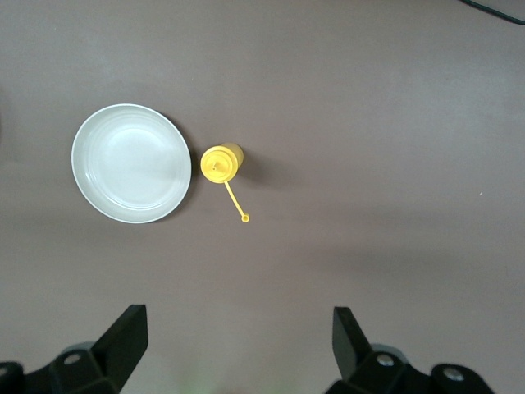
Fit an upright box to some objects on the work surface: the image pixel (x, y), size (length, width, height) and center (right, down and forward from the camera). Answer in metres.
yellow squeeze bottle: [220, 163]; [0.096, 0.049, 0.153]; [-0.047, -0.032, 0.474] m
white plate: [130, 162]; [0.193, 0.192, 0.020]; [-0.219, -0.054, 0.539] m

